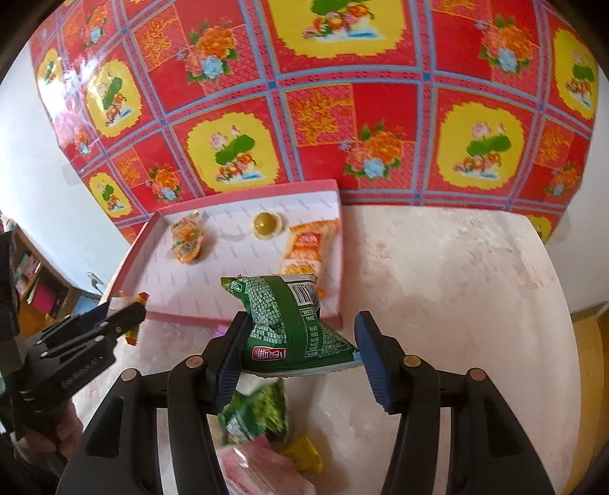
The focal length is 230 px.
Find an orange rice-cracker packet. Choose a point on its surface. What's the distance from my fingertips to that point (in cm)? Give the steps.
Where the fingertips would meet: pixel (307, 319), depth ~ 12.9 cm
Orange rice-cracker packet: pixel (307, 245), depth ~ 21.6 cm
Ahead = object depth - fingertip depth = 21.6 - 12.9 = 8.7 cm
Right of the fingertips ~ 0.1 cm
Down from the fingertips ~ -4.6 cm
Total distance = sqrt(ahead**2 + right**2 + down**2) = sqrt(8.7**2 + 0.1**2 + (-4.6)**2) = 9.8 cm
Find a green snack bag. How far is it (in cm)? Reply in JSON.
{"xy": [288, 342], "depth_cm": 9.6}
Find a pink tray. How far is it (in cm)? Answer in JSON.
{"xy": [187, 294], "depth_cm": 23.4}
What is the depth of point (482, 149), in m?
0.184
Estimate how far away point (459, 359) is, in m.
0.143
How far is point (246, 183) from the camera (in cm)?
28.5
